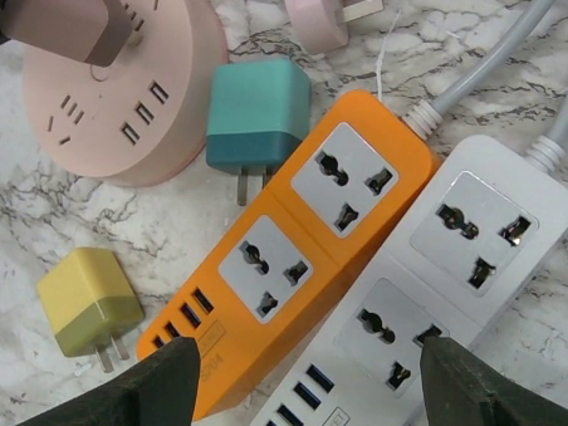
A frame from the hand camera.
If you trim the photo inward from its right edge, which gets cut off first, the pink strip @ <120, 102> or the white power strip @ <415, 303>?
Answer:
The white power strip
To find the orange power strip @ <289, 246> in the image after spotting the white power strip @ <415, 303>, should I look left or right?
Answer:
Left
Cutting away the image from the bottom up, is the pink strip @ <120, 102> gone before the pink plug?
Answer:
Yes
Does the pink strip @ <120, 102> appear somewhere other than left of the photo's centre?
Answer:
No
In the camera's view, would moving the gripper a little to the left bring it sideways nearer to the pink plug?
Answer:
Yes
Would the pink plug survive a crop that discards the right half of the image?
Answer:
Yes
